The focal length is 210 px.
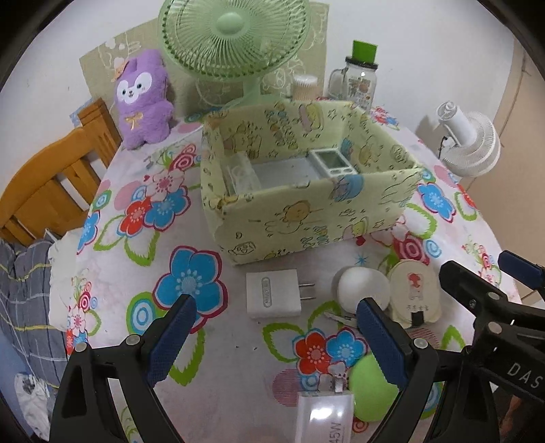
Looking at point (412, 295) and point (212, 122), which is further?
point (212, 122)

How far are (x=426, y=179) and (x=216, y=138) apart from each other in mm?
343

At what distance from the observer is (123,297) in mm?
191

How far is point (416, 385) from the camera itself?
0.140ft

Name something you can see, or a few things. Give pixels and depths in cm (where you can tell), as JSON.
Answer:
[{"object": "purple plush rabbit", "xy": [145, 99], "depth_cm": 28.4}, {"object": "pale green cartoon-print open box", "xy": [307, 211], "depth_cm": 15.1}, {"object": "orange wooden chair", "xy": [51, 191]}, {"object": "clear plastic case", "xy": [240, 176]}, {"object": "white two-pin plug charger", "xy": [274, 293], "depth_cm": 17.3}, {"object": "green desk fan", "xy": [235, 37]}]

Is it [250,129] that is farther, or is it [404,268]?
[250,129]

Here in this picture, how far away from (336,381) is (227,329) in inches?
4.41

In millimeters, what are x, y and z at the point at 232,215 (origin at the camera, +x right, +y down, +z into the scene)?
(-27, -15, 133)

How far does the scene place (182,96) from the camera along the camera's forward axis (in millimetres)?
383

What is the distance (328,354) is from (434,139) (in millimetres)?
987

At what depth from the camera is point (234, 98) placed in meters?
0.42

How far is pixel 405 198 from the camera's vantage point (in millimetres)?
182

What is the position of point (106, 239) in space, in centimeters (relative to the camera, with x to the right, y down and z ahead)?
(-24.8, 0.1, 23.5)

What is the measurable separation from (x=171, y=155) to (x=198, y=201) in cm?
15.1

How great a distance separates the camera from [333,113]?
23.6 cm

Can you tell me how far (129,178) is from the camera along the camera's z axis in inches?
12.02

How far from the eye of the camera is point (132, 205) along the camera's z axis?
0.27 meters

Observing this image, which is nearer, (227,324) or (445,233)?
(227,324)
